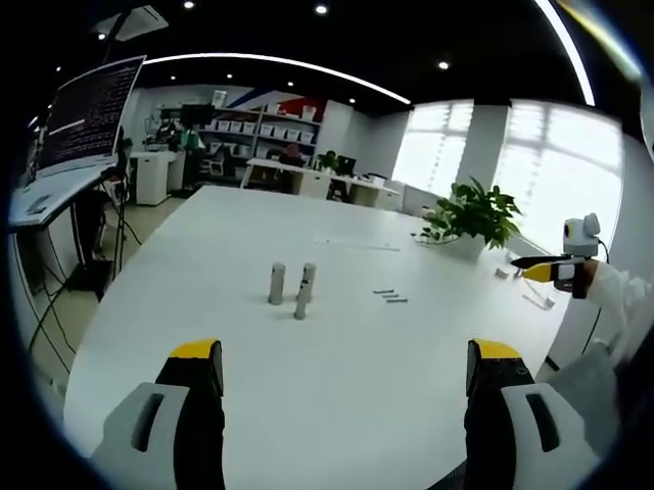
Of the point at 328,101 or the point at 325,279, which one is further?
the point at 328,101

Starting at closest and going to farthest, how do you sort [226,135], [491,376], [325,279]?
1. [491,376]
2. [325,279]
3. [226,135]

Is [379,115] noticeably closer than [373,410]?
No

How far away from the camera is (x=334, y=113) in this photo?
4895mm

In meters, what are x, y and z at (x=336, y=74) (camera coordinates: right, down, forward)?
(-0.093, -3.239, 3.041)

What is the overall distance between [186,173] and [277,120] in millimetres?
2603

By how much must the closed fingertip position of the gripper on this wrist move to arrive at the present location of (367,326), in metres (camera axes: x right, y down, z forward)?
(0.038, 0.065, 0.217)

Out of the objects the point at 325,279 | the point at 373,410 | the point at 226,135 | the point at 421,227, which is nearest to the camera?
the point at 373,410

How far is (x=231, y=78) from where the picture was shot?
11.565 ft

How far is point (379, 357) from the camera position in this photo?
0.896ft

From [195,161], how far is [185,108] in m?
1.107

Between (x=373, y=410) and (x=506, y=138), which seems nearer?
(x=373, y=410)

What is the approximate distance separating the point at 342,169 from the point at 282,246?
3.574 metres

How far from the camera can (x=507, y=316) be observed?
45.5 cm

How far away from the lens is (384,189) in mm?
3323

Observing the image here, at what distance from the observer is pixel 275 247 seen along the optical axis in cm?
50.6

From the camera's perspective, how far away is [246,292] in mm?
328

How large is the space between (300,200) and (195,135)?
3.390m

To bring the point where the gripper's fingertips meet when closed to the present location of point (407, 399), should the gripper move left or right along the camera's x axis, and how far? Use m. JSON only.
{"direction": "right", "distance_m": 0.077}

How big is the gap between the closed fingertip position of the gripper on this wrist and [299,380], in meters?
0.143

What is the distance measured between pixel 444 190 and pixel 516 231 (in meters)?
2.744

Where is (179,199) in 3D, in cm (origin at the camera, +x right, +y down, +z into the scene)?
(-264.8, -81.3, 274.6)

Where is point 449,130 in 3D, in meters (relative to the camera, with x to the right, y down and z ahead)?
(1.852, -2.059, 3.004)

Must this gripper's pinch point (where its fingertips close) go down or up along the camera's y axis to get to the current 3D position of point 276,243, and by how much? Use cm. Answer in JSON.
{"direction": "up", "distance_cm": 7.3}

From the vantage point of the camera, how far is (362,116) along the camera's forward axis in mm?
5164

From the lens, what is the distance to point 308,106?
4.506 metres

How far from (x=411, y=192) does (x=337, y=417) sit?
1840 mm
